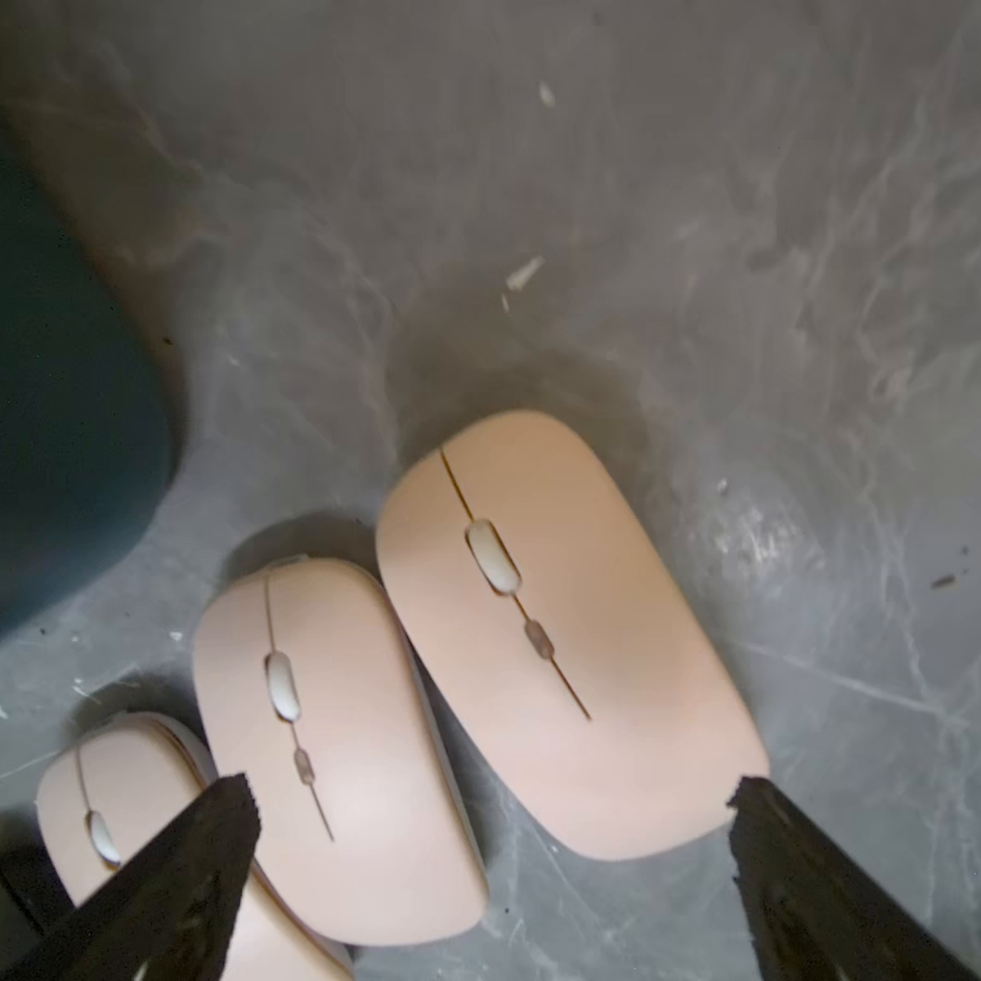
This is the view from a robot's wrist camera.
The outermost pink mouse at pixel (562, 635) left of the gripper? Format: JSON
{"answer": false}
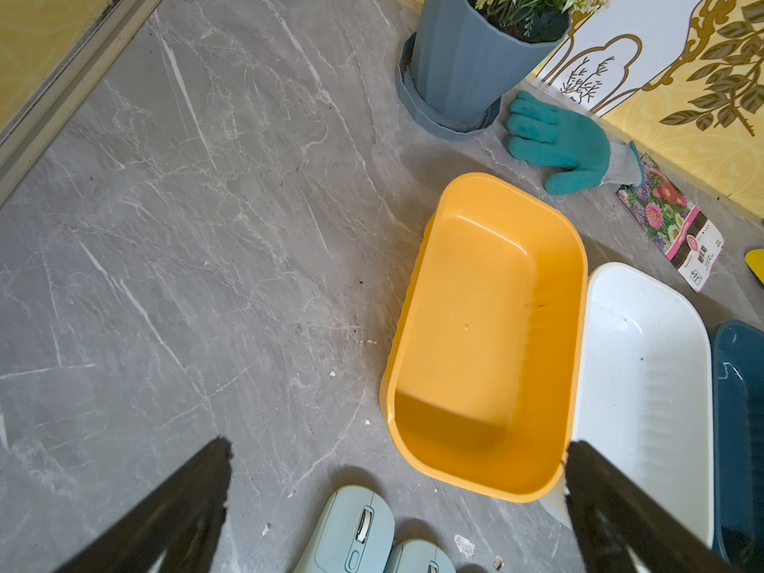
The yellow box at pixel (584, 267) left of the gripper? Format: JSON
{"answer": false}
